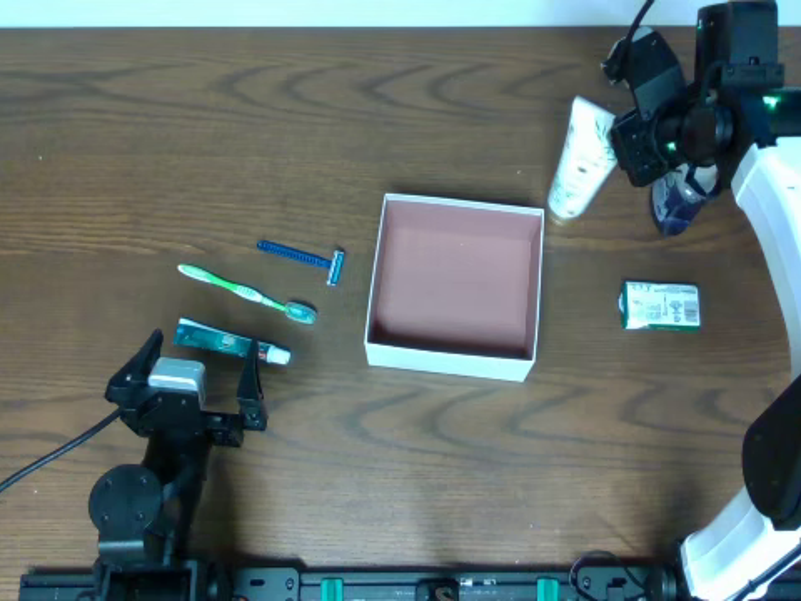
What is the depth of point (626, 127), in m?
0.71
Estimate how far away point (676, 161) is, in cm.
70.0
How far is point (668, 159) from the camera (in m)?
0.71
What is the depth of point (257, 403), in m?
0.70
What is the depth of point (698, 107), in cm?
65.6
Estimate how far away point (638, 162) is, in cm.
72.3
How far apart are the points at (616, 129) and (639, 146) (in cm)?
2.8
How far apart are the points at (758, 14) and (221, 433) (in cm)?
57.0
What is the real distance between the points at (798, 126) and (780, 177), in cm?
5.0
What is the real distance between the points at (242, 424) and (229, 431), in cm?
5.3
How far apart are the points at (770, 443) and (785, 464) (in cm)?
2.1
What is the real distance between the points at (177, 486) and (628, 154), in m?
0.51
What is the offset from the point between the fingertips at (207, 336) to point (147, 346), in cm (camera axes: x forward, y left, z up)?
-2.7, 5.1, -0.8
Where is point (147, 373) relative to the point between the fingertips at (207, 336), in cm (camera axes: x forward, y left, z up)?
-0.6, 5.8, -3.6
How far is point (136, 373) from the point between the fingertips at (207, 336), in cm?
8.1
